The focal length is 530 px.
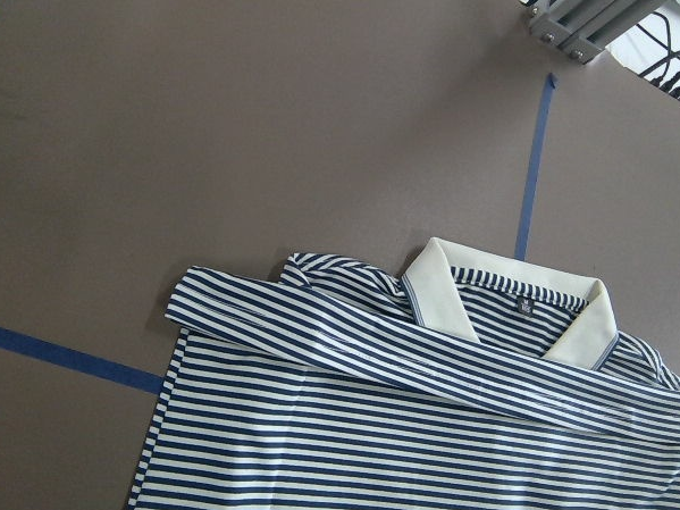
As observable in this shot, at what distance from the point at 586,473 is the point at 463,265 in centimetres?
17.5

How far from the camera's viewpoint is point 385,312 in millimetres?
355

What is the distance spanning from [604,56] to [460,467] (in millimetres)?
403

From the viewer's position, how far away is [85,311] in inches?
11.63

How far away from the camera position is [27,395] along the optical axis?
27.6 cm

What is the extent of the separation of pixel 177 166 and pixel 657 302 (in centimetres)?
41.0

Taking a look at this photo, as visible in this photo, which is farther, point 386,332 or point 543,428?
point 543,428

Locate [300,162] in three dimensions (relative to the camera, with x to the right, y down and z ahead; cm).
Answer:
(-2.8, -6.4, 36.6)

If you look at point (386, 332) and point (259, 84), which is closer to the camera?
point (386, 332)

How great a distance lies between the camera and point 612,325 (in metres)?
0.419

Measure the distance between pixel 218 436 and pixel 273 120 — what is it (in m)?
0.208

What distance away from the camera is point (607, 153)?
47.8 cm

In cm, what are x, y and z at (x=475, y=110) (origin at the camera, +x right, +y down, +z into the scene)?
(11.0, -11.8, 43.3)

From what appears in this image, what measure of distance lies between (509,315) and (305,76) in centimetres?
23.0

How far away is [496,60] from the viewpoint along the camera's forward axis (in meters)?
0.455

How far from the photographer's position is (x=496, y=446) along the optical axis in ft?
1.189

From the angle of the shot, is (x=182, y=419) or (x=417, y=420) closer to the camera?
(x=182, y=419)

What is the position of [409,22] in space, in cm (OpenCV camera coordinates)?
(5.6, -18.9, 43.0)

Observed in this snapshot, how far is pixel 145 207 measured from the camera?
0.321 m

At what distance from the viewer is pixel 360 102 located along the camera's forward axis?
0.395 m

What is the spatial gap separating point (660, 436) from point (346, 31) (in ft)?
1.304

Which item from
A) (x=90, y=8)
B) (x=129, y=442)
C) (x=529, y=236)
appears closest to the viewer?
(x=129, y=442)

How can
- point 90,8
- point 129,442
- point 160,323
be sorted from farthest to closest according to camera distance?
point 90,8
point 160,323
point 129,442
